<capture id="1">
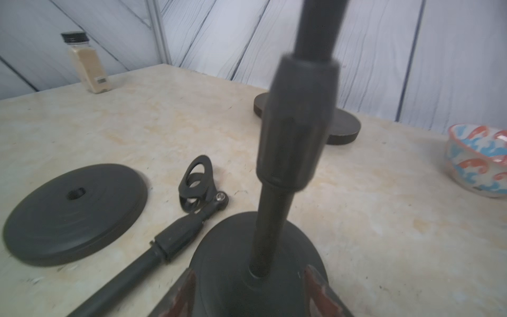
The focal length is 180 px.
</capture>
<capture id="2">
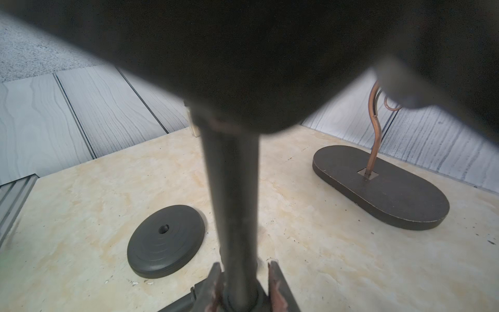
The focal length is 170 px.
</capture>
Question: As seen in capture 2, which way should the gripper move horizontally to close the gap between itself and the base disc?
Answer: left

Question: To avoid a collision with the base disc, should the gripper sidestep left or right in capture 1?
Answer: right

